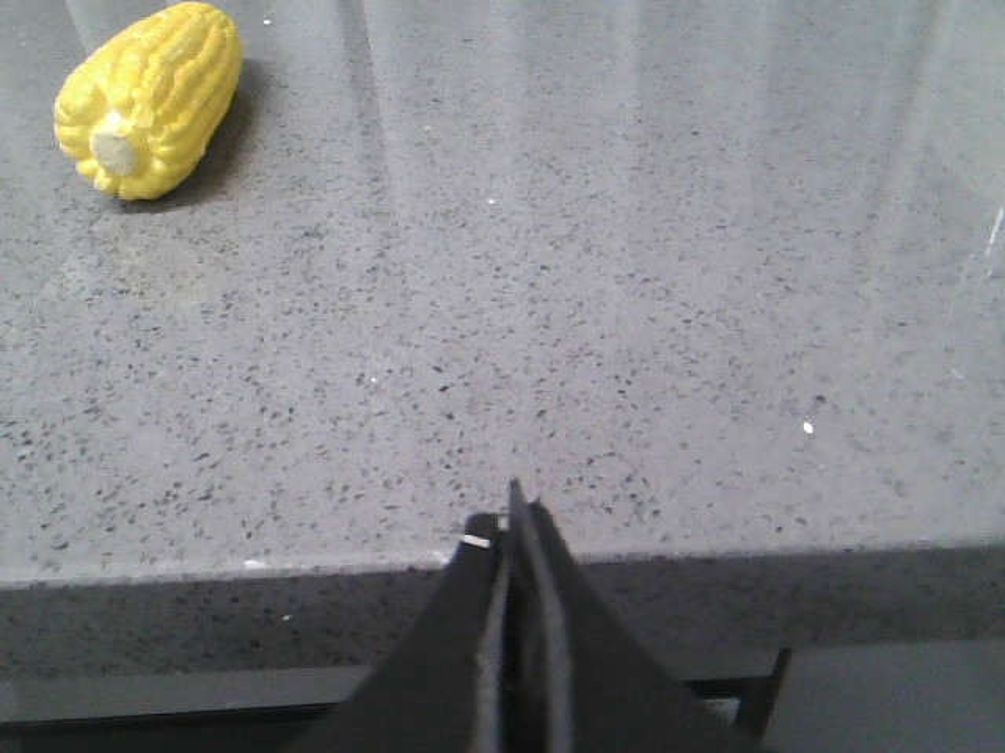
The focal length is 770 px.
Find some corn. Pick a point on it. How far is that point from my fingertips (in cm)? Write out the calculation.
Where the fingertips would meet: at (517, 570), depth ≈ 11.7 cm
Corn: at (142, 109), depth ≈ 27.7 cm
Ahead = object depth - fingertip depth = 27.7 - 11.7 = 16.0 cm
Right of the fingertips ≈ -12.9 cm
Down from the fingertips ≈ -12.1 cm
Distance = sqrt(ahead^2 + right^2 + down^2) = sqrt(16.0^2 + (-12.9)^2 + (-12.1)^2) = 23.8 cm
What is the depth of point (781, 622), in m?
0.173
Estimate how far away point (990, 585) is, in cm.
16.9
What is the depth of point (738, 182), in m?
0.296
